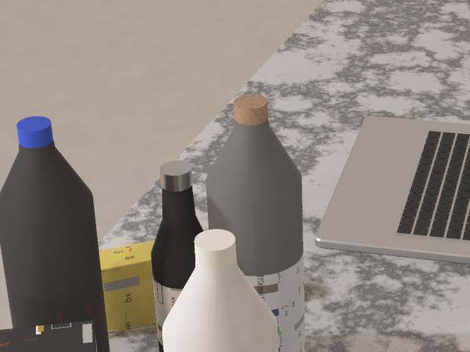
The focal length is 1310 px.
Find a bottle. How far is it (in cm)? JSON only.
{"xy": [262, 215], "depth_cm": 116.3}
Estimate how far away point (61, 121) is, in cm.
372.9
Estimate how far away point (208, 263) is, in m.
0.949
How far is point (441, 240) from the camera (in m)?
1.502
